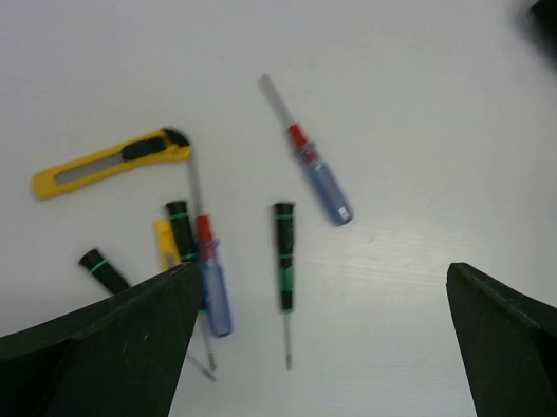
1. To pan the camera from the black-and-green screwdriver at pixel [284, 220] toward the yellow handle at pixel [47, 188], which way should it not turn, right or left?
right
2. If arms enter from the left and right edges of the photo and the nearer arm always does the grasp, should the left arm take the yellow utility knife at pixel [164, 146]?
yes
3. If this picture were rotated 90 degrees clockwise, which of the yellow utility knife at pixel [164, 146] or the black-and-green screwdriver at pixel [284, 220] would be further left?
the black-and-green screwdriver
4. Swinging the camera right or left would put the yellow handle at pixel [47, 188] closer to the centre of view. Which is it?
left
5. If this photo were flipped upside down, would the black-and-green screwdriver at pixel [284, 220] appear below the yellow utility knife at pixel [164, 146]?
no
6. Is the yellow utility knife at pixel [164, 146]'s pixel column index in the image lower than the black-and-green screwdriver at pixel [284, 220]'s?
yes
